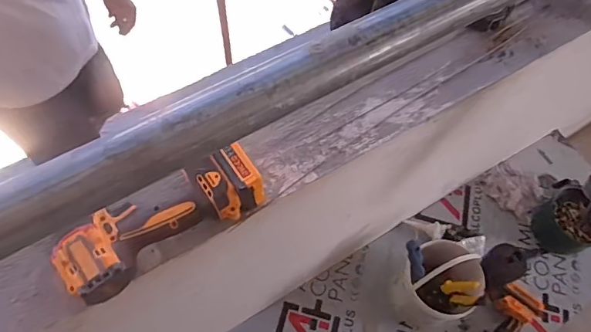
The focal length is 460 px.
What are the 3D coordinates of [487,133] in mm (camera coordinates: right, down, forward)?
(551, -94, 1327)

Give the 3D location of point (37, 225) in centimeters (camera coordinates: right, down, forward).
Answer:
(-17.8, 4.1, 31.8)

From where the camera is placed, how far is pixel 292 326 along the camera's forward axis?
45.22 inches

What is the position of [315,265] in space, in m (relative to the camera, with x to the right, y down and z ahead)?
(0.050, 0.250, 1.162)

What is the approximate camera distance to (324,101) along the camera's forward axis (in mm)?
660

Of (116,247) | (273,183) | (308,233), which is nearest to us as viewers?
(116,247)

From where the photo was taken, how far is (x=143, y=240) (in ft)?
1.698

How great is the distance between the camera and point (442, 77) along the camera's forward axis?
0.697 m

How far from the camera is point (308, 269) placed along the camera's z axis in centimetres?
116.5

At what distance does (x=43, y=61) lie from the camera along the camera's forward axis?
3.146 ft

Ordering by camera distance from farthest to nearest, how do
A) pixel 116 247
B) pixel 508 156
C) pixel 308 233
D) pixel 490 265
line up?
pixel 508 156
pixel 308 233
pixel 490 265
pixel 116 247

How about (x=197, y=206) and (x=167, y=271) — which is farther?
(x=167, y=271)

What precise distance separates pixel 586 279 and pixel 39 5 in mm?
1706

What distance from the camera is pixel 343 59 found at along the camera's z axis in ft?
1.248

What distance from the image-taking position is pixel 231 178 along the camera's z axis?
524 millimetres

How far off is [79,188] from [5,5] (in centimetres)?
68.9

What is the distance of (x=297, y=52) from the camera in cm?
37.4

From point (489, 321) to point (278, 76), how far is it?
1031 millimetres

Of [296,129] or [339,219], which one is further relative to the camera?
[339,219]

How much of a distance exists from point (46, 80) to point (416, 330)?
104.3 centimetres

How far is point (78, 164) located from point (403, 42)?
0.277m

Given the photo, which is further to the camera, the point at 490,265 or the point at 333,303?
the point at 333,303

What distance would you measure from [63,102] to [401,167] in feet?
2.781
